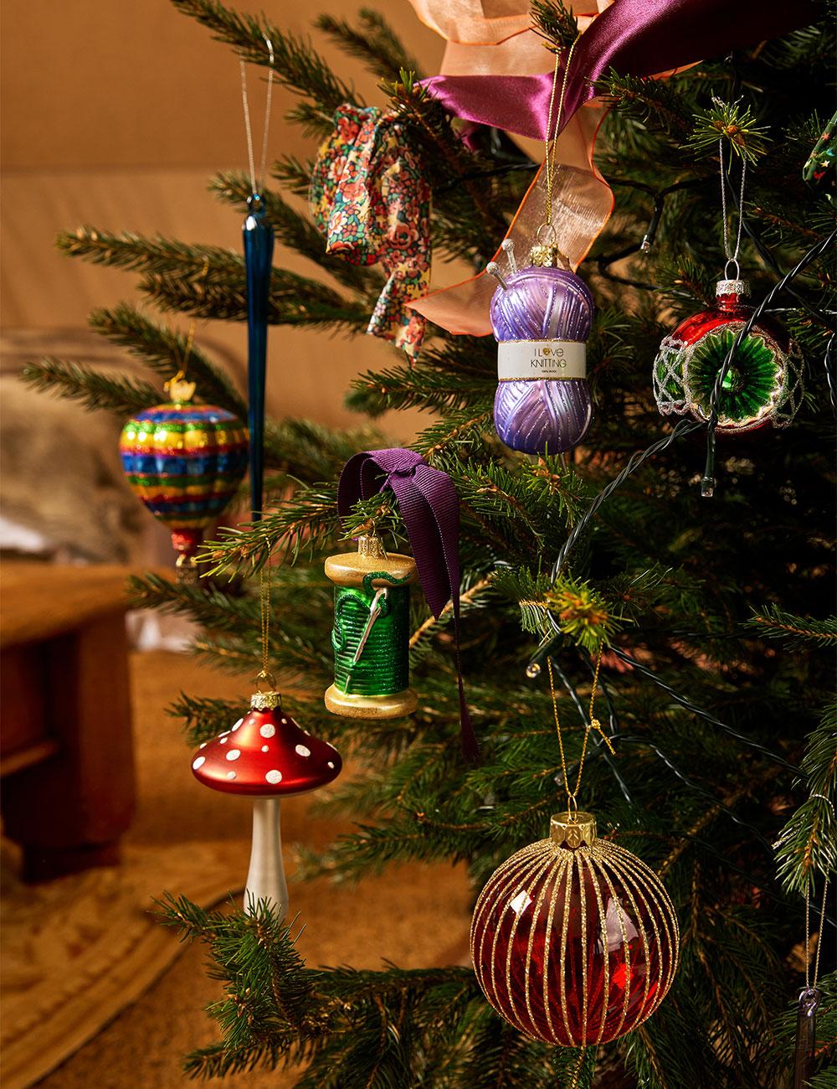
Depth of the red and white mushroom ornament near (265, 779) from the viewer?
The distance from the camera to the red and white mushroom ornament near (265, 779) comes out to 690 mm.
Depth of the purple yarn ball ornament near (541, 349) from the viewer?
The distance from the camera to the purple yarn ball ornament near (541, 349) comes out to 661 mm.
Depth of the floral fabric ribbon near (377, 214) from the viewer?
The distance from the camera to the floral fabric ribbon near (377, 214) comes out to 741 mm.
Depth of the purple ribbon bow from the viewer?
The distance from the camera to the purple ribbon bow comes out to 621 mm.
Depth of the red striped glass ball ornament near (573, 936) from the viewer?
The distance from the camera to the red striped glass ball ornament near (573, 936) comes out to 605 mm.
